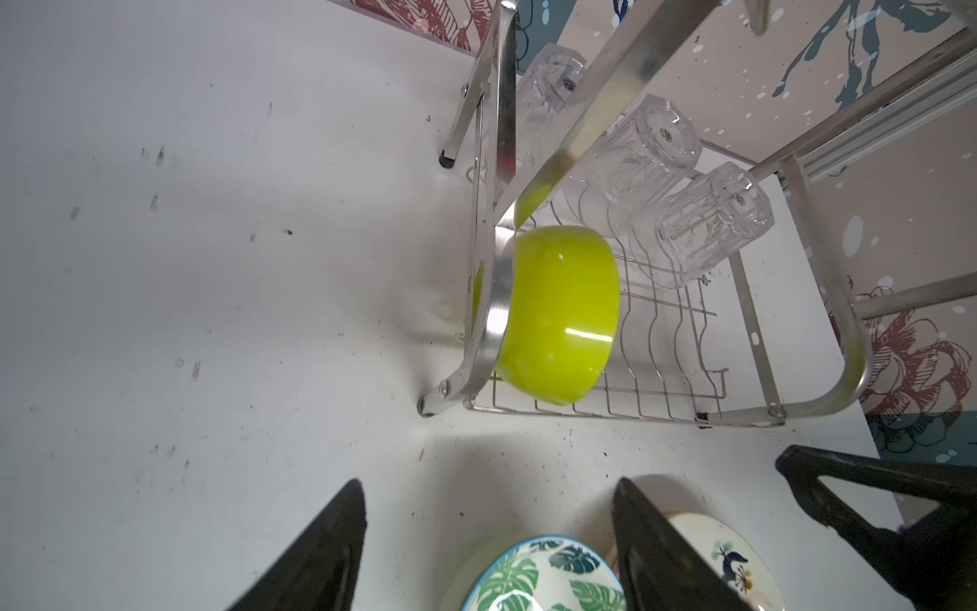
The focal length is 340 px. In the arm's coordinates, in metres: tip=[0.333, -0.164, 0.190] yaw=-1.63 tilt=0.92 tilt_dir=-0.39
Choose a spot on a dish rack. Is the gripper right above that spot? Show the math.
Dish rack: pixel (656, 385)
Where the gripper would land: (384, 467)
Gap right in the image ≈ 0.281 m
Gap up in the image ≈ 0.069 m
Image right, in the arm's axes = (cos(yaw), sin(yaw)) = (cos(-1.63), sin(-1.63)) = (-0.059, -0.998)
Image up, in the arm's axes = (-sin(yaw), cos(yaw)) = (0.998, -0.059)
Move = gap right · image right + gap up · image up = 0.281 · (-0.059, -0.998) + 0.069 · (0.998, -0.059) = (0.052, -0.285) m
Target = tip + move = (0.333, -0.164) + (0.052, -0.285) = (0.385, -0.449) m
Distance to move = √(0.052² + (-0.285)²) = 0.290 m
Lined up (within 0.02 m)? 0.290 ≥ 0.02, so no
